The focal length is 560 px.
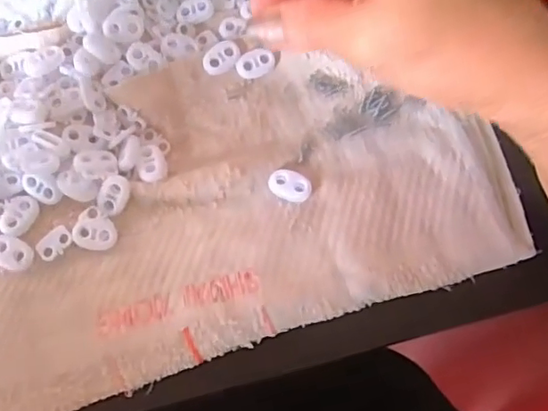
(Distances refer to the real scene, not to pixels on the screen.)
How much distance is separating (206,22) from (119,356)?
0.618ft

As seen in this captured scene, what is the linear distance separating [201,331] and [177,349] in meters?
0.014

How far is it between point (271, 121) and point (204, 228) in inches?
2.80

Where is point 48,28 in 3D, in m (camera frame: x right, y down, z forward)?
(-0.126, -0.099, 0.303)

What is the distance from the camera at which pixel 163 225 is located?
11.34 inches

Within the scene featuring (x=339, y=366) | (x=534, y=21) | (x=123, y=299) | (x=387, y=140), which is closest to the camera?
(x=534, y=21)

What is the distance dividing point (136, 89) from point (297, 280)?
13.2 cm

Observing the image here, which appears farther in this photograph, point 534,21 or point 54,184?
point 54,184

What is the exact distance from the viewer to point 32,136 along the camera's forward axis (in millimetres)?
281

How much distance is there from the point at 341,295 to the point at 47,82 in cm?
19.0

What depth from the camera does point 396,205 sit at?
290mm

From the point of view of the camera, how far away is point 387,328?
1.083 ft

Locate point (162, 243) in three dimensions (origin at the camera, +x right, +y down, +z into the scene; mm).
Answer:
(-57, 19, 284)

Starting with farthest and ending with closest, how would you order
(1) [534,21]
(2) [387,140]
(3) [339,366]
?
(3) [339,366] > (2) [387,140] > (1) [534,21]

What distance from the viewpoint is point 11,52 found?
305 mm

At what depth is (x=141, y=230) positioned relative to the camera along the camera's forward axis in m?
0.287

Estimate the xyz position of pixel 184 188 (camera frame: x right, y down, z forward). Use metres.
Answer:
(-0.046, -0.009, 0.285)

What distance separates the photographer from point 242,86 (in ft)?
1.030

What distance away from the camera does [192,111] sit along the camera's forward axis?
1.012 feet

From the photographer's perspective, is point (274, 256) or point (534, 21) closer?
point (534, 21)

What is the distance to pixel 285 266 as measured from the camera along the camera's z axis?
0.910 ft

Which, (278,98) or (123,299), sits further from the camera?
(278,98)

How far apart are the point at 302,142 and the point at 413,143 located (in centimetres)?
5.9
